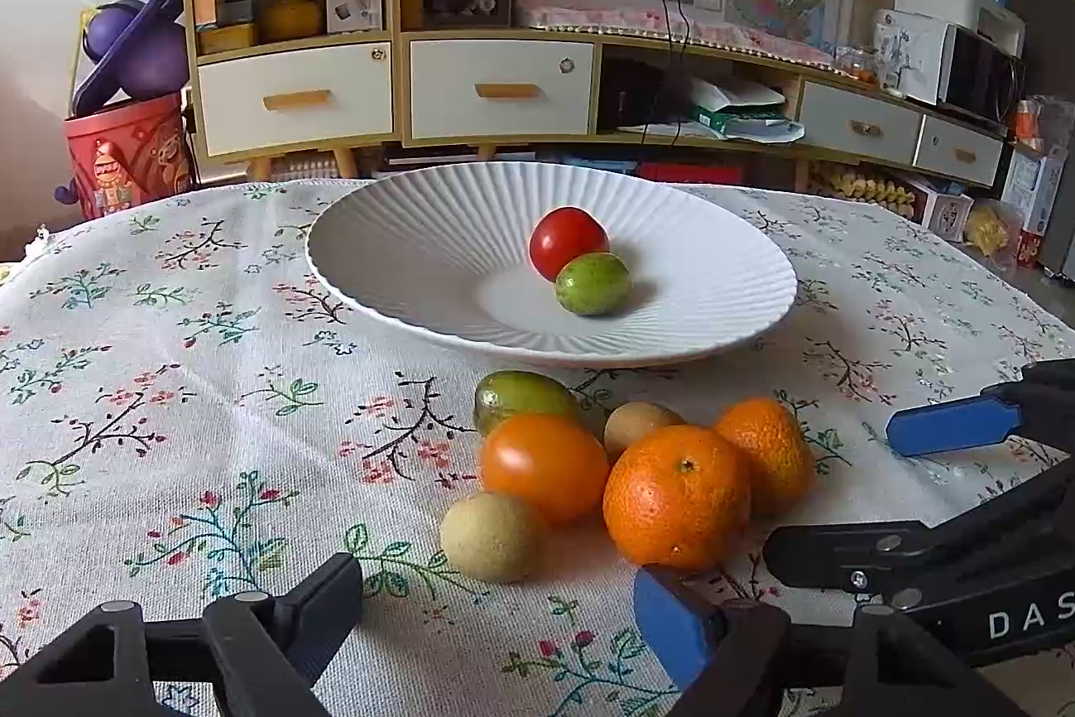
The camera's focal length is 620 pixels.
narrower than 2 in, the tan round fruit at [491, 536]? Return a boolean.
true

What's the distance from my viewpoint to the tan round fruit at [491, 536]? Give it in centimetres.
Its depth is about 14.9 cm.

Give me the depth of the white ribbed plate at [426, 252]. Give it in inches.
10.9 in or so.

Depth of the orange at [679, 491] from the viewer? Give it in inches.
About 5.8 in from the camera.

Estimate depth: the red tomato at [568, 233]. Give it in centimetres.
Around 26.7 cm.

